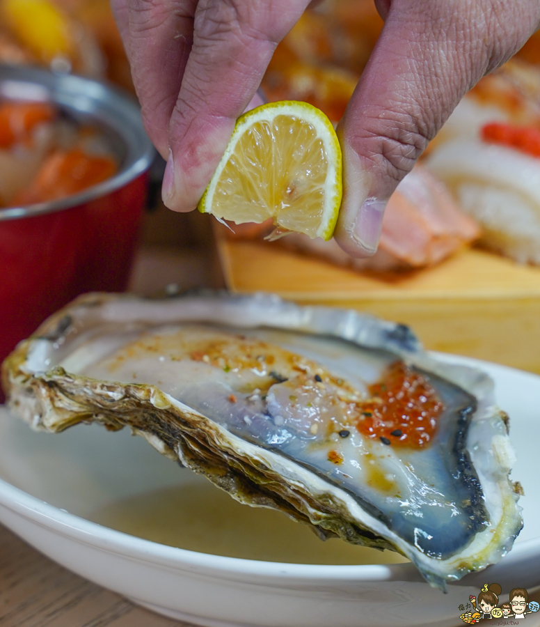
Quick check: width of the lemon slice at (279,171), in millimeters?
Best guess: 40 mm.

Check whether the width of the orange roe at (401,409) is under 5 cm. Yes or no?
Yes

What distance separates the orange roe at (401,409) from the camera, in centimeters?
Looks like 28.3 cm.

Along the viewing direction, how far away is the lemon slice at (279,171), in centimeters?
Roughly 25.9 cm from the viewpoint.

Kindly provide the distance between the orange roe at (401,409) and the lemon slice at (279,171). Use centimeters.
~7.9 cm

